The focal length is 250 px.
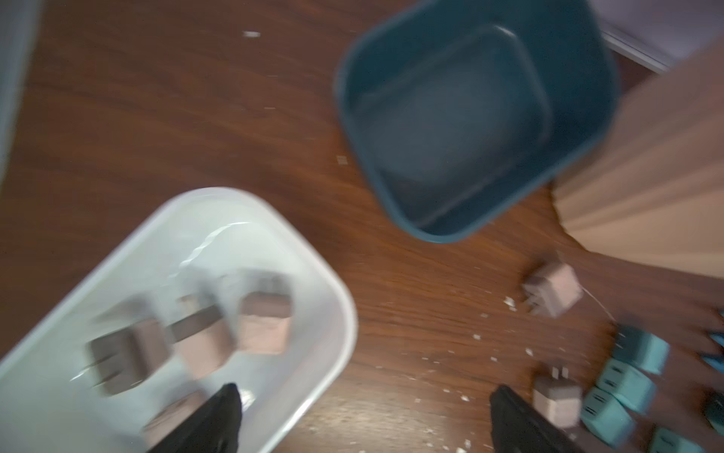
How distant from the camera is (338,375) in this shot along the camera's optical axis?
0.26 metres

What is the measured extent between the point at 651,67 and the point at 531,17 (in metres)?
0.22

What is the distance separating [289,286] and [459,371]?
0.686ft

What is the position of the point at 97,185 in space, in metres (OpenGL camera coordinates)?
(-0.227, 0.041, -0.217)

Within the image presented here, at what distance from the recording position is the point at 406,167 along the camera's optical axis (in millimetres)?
267

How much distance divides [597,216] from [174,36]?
0.44 meters

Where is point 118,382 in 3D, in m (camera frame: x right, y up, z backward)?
(-0.181, -0.102, -0.188)

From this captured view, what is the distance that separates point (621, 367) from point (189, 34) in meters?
0.57

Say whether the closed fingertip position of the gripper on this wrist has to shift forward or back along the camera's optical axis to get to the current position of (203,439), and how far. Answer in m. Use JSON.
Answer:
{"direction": "back", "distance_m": 0.025}

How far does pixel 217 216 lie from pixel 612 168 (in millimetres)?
372

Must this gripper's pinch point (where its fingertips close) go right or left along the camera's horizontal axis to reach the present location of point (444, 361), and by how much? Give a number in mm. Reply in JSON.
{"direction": "right", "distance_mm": 92}

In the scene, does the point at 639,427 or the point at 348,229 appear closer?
the point at 348,229

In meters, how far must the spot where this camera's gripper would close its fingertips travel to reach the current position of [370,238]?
0.17

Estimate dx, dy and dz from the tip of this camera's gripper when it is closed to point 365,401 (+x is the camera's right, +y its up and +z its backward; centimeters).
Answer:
(0.3, -11.1, -17.0)

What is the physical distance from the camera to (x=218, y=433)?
77 millimetres

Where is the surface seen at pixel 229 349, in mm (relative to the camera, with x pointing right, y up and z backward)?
(-114, -91, -217)

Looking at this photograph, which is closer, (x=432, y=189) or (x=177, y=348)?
(x=177, y=348)

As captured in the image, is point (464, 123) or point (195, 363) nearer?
point (195, 363)

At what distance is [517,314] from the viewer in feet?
0.98

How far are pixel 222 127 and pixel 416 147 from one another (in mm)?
190

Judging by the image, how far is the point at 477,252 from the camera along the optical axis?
0.942 feet

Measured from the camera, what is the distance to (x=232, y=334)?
229mm

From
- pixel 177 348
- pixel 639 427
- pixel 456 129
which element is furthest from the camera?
pixel 639 427

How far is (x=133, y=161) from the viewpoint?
0.728 ft

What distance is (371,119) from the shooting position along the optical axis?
260 mm

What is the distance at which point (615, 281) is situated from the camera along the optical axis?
0.33 meters

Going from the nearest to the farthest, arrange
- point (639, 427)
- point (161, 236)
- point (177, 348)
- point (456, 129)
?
1. point (177, 348)
2. point (161, 236)
3. point (456, 129)
4. point (639, 427)
